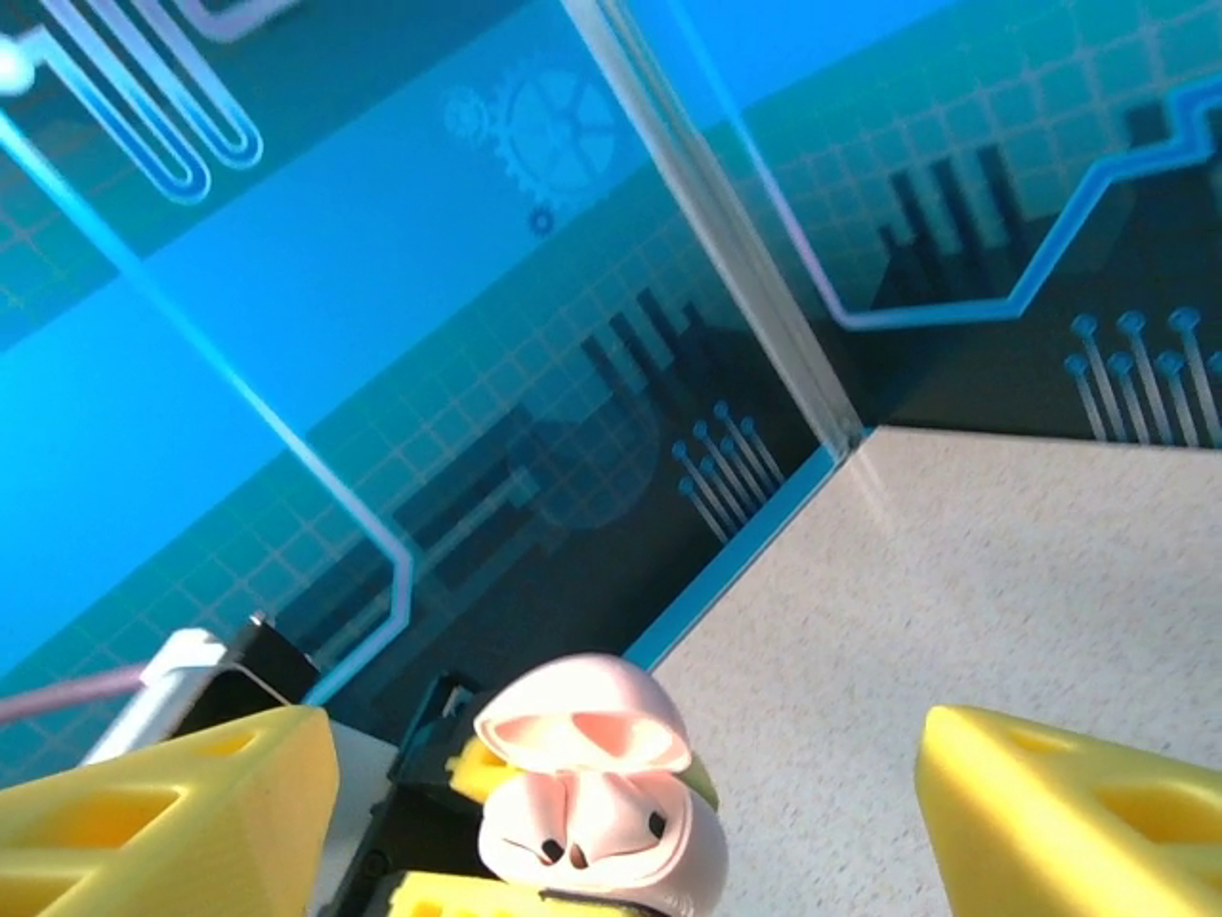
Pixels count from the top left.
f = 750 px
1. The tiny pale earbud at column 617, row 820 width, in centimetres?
1.8
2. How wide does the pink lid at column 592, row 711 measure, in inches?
0.9
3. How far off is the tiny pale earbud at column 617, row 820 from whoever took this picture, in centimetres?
13.0
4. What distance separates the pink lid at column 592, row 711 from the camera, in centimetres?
13.8
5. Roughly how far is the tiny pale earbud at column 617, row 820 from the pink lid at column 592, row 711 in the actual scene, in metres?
0.019
